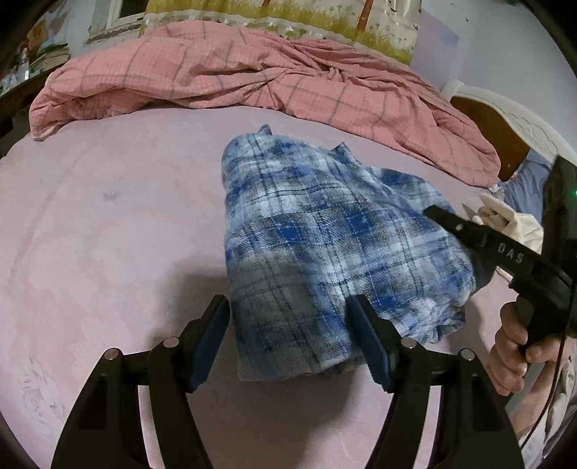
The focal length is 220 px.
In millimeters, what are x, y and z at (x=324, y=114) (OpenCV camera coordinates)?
(85, -293, 452)

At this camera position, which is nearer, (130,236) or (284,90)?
(130,236)

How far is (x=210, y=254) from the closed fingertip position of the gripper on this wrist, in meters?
0.072

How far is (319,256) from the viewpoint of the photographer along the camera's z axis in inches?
4.51

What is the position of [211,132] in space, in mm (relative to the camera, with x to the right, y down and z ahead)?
(-125, -180, 321)

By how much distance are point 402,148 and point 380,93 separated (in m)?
0.161

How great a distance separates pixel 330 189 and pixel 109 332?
175 millimetres

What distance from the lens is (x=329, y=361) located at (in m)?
0.092

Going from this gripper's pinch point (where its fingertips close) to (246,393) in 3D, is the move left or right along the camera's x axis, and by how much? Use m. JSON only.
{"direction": "left", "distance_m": 0.024}

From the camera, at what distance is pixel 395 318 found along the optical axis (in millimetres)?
108

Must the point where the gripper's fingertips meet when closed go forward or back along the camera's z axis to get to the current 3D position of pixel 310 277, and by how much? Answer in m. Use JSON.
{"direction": "back", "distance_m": 0.022}

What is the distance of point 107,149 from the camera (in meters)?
0.239

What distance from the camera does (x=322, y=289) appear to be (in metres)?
0.107

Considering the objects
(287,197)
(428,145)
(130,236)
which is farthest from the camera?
(428,145)

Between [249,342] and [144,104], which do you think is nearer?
[249,342]

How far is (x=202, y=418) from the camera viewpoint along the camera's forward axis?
0.090m

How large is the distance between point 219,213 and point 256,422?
171mm

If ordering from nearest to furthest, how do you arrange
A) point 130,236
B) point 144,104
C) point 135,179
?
point 130,236
point 135,179
point 144,104

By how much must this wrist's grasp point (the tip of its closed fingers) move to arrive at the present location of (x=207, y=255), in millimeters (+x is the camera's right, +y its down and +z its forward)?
(-61, -24, 33)

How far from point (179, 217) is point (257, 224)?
0.099 metres

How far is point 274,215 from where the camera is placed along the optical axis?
0.126 metres

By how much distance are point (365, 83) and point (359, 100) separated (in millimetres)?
133

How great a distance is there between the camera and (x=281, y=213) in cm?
12.6

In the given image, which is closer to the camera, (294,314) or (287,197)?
(294,314)

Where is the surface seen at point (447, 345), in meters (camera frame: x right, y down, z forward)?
(0.158, 0.102, 0.159)

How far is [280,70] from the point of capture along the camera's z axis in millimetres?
441

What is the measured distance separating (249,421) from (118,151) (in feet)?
1.175
